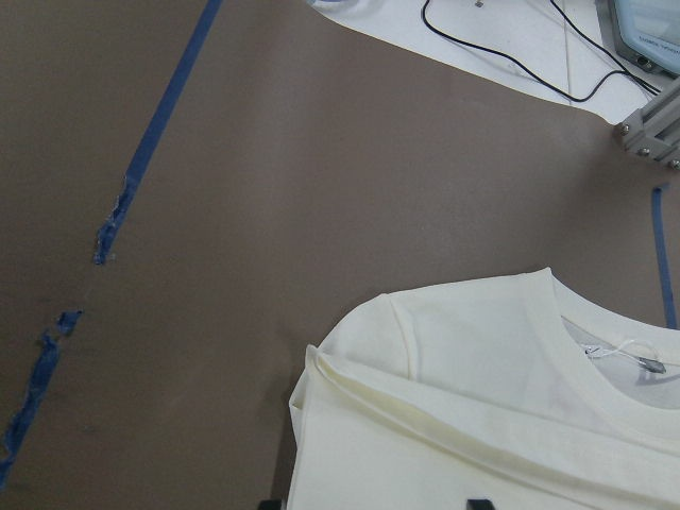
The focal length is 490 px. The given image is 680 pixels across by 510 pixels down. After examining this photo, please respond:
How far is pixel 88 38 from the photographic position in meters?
0.335

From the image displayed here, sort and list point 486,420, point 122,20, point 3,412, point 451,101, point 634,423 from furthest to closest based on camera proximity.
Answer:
point 451,101
point 122,20
point 634,423
point 486,420
point 3,412

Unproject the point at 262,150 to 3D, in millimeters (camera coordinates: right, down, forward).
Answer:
(-53, -73, 337)

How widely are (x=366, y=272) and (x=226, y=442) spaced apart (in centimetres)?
13.1

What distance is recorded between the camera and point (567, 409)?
0.317m

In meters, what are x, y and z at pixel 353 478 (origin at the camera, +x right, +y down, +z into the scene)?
(0.007, 0.117, 0.262)

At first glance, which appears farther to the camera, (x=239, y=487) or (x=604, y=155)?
(x=604, y=155)

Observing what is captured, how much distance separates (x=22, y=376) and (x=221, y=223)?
0.430 feet

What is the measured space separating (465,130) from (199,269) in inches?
9.46

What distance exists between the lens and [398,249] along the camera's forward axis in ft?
1.093

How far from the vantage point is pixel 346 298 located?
1.008ft

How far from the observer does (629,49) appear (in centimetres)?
68.7

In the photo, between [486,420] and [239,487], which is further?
[486,420]

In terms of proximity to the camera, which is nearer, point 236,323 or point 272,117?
point 236,323

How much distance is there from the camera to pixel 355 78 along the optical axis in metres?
0.389

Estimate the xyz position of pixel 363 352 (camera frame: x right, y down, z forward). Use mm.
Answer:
(14, 56, 294)

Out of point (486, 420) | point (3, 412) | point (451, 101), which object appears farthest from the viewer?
point (451, 101)

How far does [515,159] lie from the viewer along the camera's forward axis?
40.0 cm

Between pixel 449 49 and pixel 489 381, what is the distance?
44.6 cm

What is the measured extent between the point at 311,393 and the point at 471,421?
0.099m

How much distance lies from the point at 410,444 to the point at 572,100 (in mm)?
529

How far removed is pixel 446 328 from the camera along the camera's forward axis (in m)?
0.317

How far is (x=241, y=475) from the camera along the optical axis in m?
0.249
